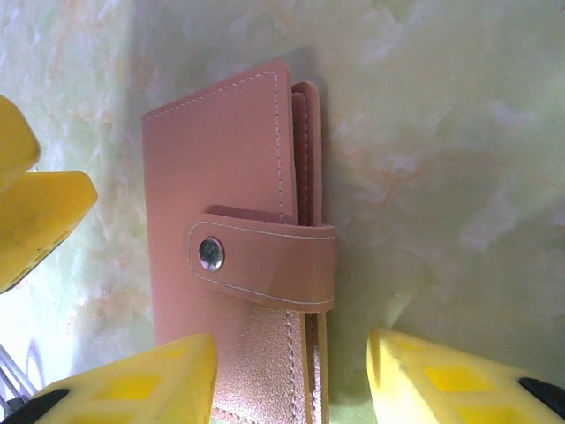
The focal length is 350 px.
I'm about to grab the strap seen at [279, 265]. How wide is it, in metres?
0.021 m.
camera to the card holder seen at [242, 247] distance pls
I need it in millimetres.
92 mm.
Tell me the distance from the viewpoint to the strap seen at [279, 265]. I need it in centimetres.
8.7 cm.
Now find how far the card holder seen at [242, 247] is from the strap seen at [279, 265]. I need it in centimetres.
1.2 cm.
